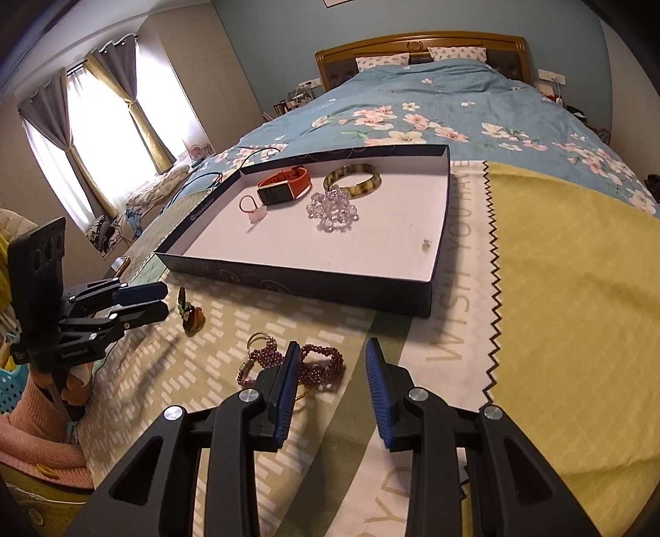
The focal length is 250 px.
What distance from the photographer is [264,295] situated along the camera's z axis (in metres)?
0.191

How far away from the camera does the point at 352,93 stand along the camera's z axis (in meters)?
1.226

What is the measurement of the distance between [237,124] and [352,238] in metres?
2.799

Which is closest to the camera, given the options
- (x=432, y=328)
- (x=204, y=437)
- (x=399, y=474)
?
(x=204, y=437)

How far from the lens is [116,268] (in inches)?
13.58

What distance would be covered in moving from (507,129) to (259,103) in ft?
9.134

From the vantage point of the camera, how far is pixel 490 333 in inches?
4.66

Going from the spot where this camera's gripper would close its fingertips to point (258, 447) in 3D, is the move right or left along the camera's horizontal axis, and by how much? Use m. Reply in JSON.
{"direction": "left", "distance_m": 0.024}

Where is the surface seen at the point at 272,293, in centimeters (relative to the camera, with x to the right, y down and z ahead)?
(-4.5, 0.5, 18.9)

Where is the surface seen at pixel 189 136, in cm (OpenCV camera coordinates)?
(-148.9, -157.3, 201.1)

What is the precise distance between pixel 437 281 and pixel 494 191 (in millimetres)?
124

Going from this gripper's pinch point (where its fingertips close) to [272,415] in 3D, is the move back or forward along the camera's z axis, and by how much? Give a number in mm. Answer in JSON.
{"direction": "back", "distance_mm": 57}

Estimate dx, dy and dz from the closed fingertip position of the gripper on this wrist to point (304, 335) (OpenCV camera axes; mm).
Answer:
(-18, -6, 27)

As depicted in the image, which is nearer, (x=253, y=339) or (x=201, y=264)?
(x=253, y=339)

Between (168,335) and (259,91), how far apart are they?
3.049 meters

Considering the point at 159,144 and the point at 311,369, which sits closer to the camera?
the point at 311,369

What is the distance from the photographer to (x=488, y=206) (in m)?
0.180

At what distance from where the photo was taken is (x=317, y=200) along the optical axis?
0.243 m

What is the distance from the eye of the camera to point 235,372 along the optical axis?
0.499ft

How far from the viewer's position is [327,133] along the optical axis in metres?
0.552

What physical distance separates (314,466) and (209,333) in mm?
130

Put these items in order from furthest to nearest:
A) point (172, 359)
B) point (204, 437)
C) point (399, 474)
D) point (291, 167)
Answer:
point (291, 167), point (172, 359), point (399, 474), point (204, 437)

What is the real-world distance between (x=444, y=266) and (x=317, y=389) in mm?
112

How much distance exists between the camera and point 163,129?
1777 mm

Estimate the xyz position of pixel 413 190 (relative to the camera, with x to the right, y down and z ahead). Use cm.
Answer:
(7.9, -9.1, 22.2)

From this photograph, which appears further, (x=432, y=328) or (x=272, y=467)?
(x=432, y=328)

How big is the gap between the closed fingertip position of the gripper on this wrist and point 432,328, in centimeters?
5.7
